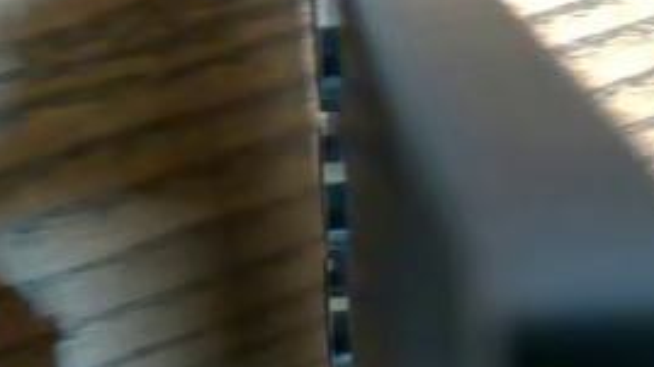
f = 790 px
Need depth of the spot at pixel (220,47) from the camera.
Roughly 9.5 cm.
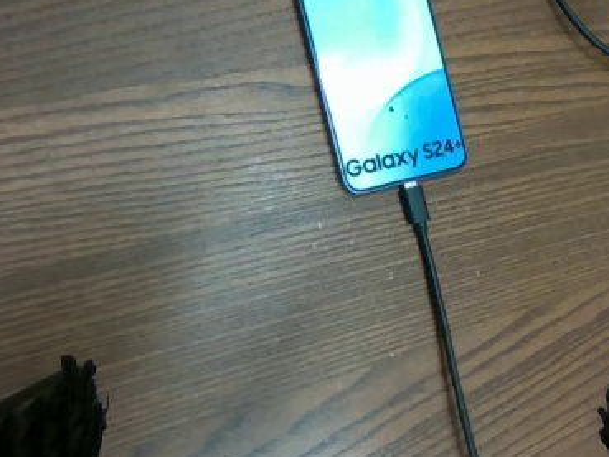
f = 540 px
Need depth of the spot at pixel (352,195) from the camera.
Roughly 28.8 cm.
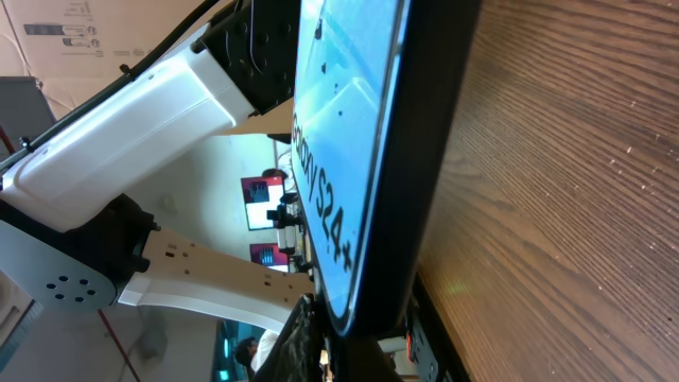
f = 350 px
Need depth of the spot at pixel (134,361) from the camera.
Roughly 439.7 cm.
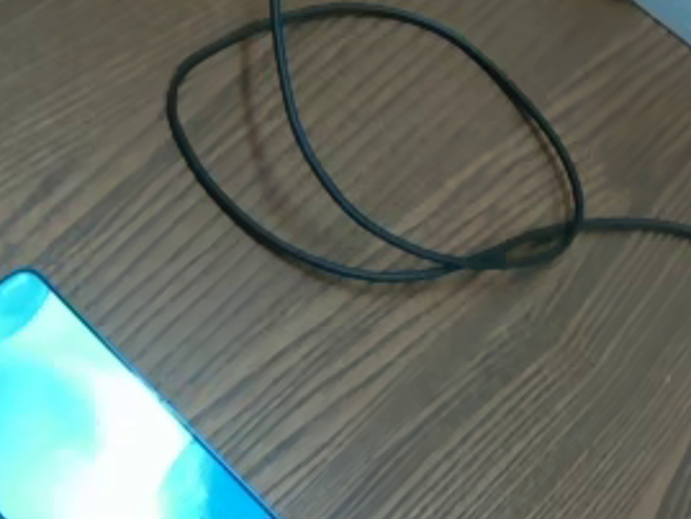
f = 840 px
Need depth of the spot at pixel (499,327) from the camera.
Roughly 39.5 cm.
